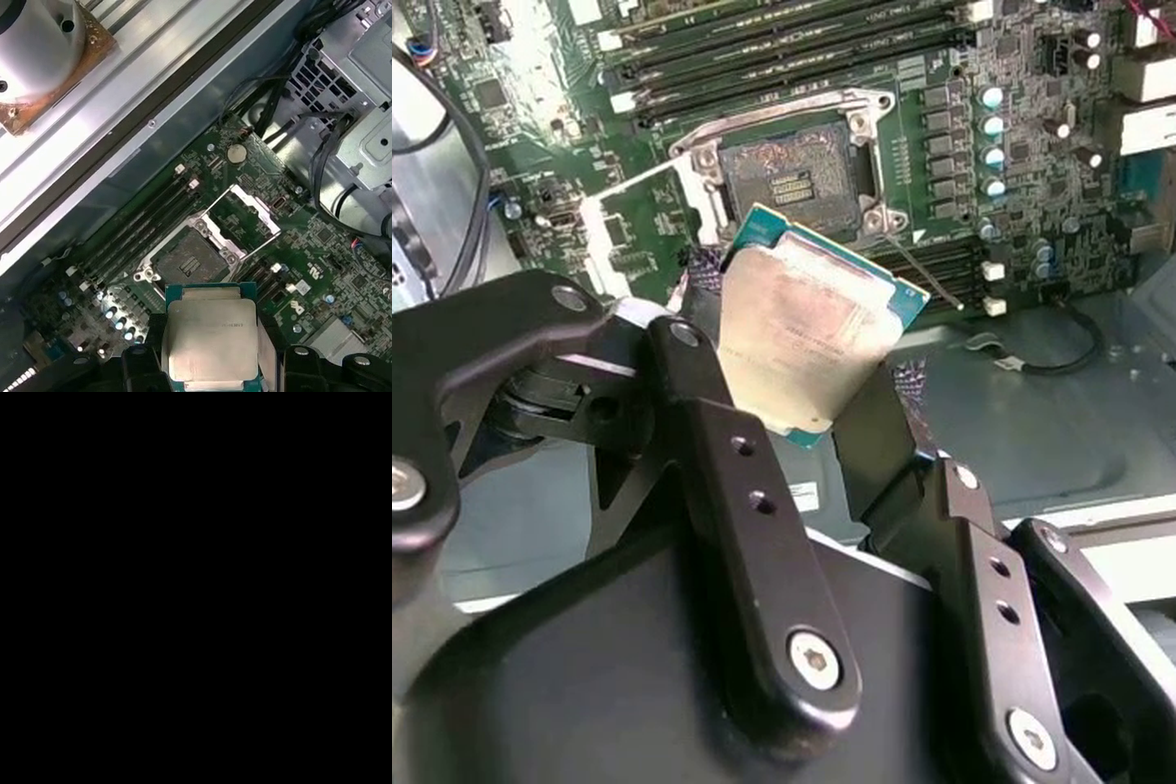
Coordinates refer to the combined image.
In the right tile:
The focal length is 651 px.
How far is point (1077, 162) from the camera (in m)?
0.296
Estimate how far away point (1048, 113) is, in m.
0.284
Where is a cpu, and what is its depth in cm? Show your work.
Location: (797, 327)
Edge pixels: (720, 292), (868, 371)
Apparent span = √((868 - 720)² + (371 - 292)²) = 168 px
Real span ≈ 3.8 cm
Depth = focal length × real span / apparent span = 651 × 3.8 / 168 = 14.7 cm
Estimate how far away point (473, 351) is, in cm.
8.4
